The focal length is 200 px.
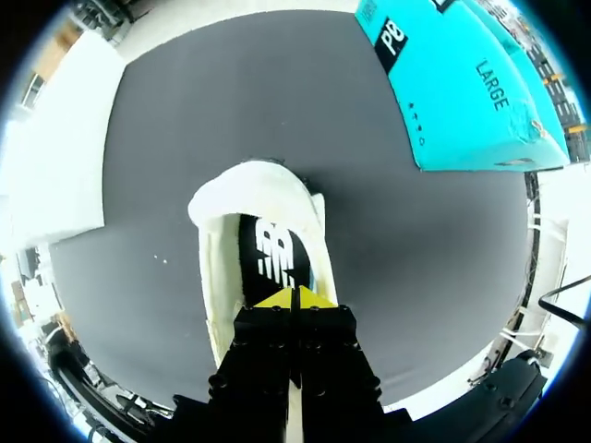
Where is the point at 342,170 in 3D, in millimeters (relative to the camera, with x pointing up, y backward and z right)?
(46, -182, 43)

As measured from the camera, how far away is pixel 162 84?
17.3 cm

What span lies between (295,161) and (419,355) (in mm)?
319

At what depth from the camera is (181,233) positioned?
0.589 ft

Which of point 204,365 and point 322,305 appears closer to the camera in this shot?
point 322,305

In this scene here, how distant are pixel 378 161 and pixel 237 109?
0.514ft

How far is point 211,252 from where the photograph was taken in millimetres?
99

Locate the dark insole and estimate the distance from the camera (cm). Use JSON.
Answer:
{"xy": [279, 259], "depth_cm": 13.4}

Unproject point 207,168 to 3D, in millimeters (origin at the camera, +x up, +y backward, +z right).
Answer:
(50, -179, -91)

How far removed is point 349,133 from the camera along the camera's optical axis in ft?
0.595

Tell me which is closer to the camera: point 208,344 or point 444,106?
point 444,106

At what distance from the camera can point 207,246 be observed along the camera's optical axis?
0.321 feet

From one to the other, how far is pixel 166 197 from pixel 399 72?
296 mm

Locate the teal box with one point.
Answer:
(462, 83)

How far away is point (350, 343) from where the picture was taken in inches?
2.60

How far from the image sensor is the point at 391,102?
182 mm

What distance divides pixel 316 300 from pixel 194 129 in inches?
7.98

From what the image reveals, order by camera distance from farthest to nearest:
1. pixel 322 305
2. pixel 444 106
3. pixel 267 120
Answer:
pixel 267 120 → pixel 444 106 → pixel 322 305

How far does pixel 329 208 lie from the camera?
7.19 inches

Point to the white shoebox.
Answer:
[65,138]
